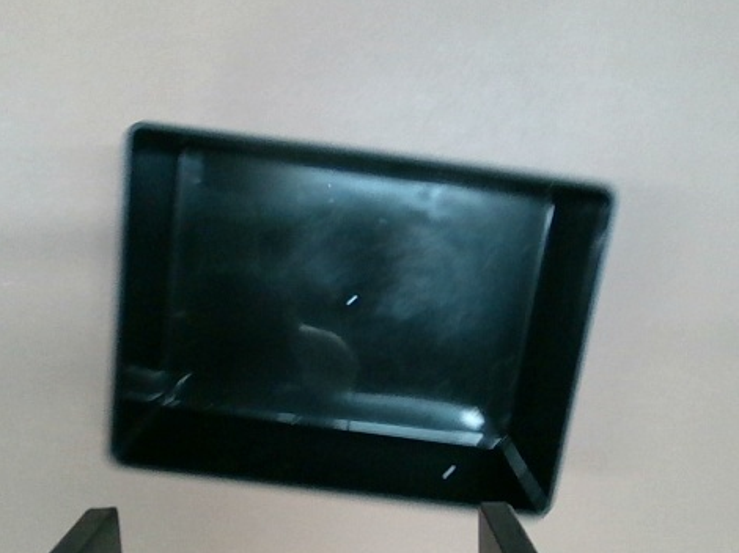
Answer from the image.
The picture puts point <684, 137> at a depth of 493 mm.
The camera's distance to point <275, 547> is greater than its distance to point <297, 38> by 74 mm.
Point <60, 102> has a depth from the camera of 477 mm.
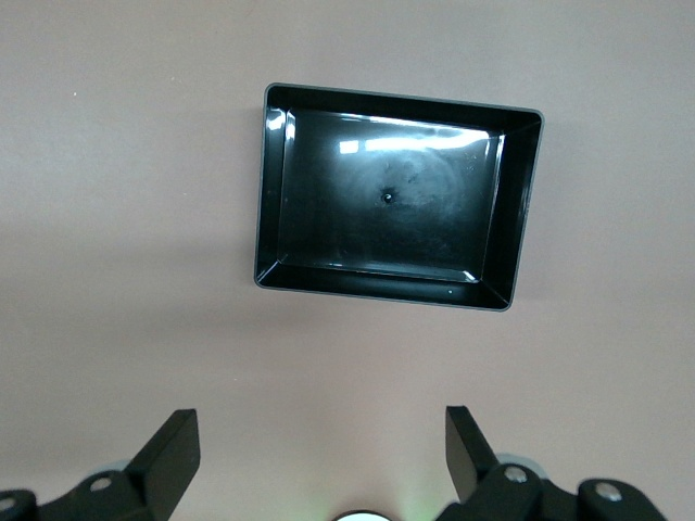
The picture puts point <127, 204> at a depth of 608 mm.
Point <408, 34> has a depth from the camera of 551 mm.
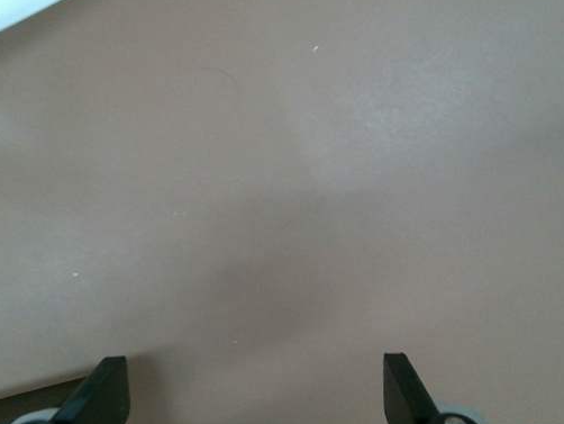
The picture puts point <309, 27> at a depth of 442 mm.
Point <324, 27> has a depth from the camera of 440 mm.
